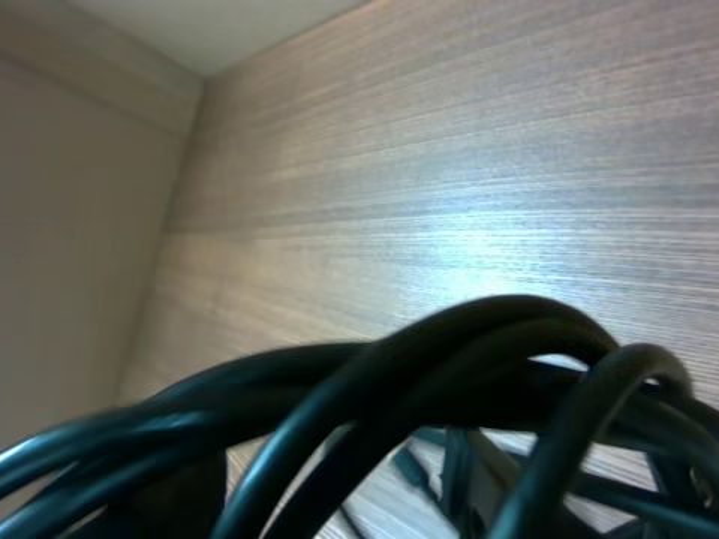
how far is the spot at (388, 175) from the spot at (176, 286) in real life
I'd say 423 millimeters.
Which sits in front relative to the camera, the spot at (56, 166) or the spot at (448, 273)?
That would be the spot at (448, 273).
How far off is the spot at (372, 87) from whoever took this picture?
Its depth is about 487 millimeters.
Calculate the distance from the spot at (463, 437) to the spot at (448, 273).
It's about 286 millimeters.
Please compute the straight-line distance between the spot at (56, 166) and the spot at (372, 87).
About 507 millimeters.
please estimate depth for the spot at (388, 175)
439 millimeters or so.
depth of the spot at (176, 286)
About 716 millimeters from the camera.
does the spot at (105, 464) exceed 34 millimeters in distance from the camera
Return a boolean.
true
